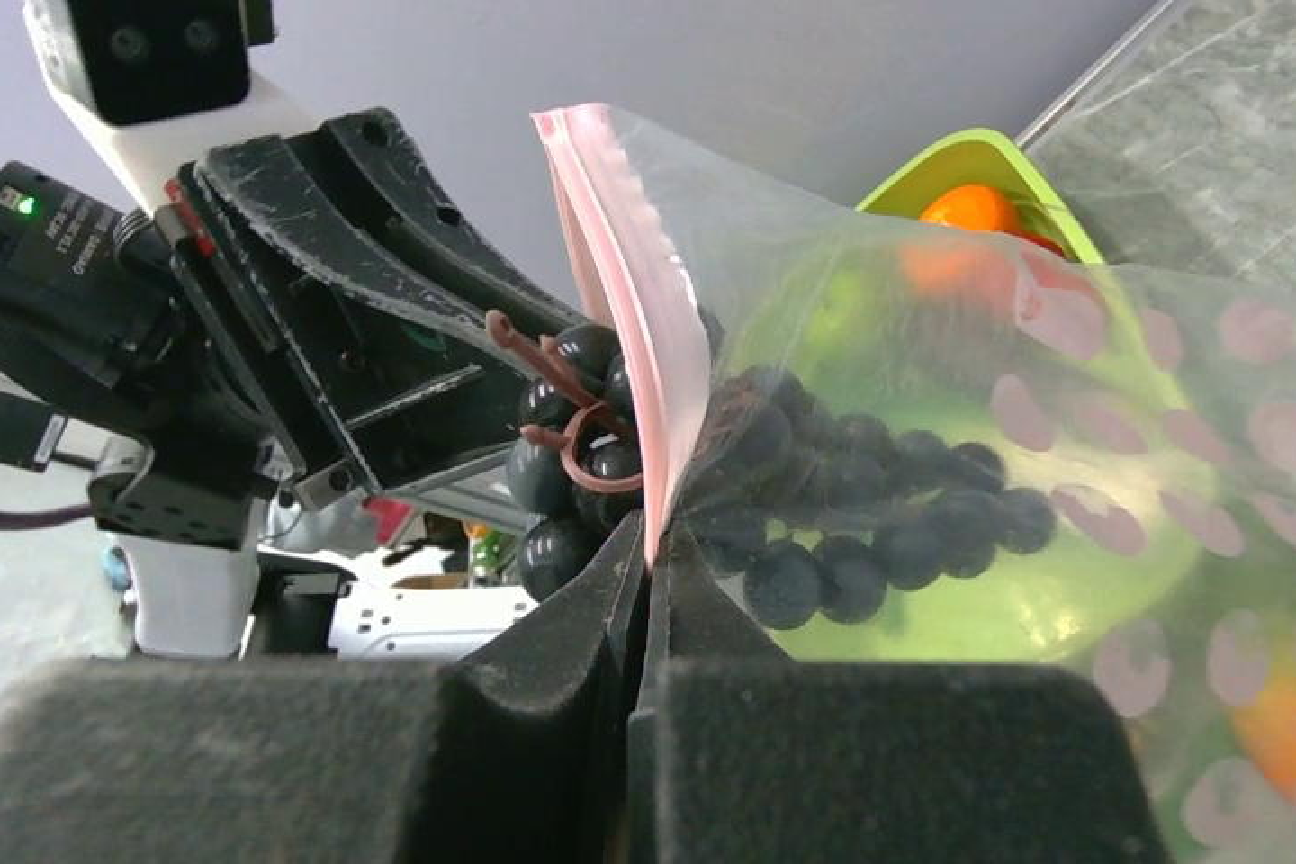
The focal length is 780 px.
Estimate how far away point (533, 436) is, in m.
0.172
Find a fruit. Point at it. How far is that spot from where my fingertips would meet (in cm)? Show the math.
Where the fingertips would meet: pixel (656, 526), depth ≈ 14.9 cm
Fruit: pixel (972, 207), depth ≈ 52.2 cm
Forward = object depth − fingertip depth = 52.2 − 14.9 = 37.3 cm
Right of the fingertips ≈ 19.8 cm
Down from the fingertips ≈ -16.7 cm
Distance = √(forward² + right² + down²) = √(37.3² + 19.8² + (-16.7)²) = 45.4 cm
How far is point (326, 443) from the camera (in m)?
0.220
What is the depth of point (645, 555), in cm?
11.7
